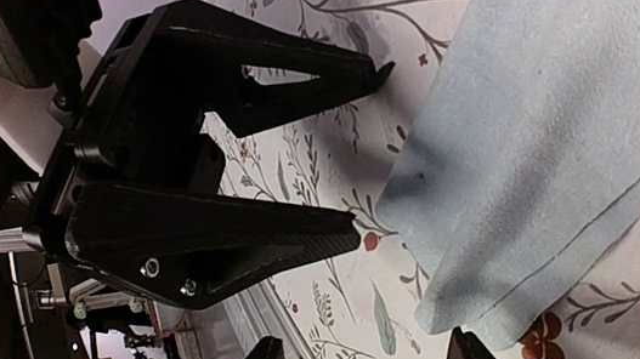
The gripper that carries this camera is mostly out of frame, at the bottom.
<question>I'm aiming for the light blue cloth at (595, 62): left or right from here?</question>
<answer>Right</answer>
<question>In the approach direction, what's the distance between the fingertips and the light blue cloth, in cm?</question>
<answer>1.4cm</answer>
<question>In image space from the wrist cam, does the gripper go up or down toward the light blue cloth?</question>
<answer>Up</answer>
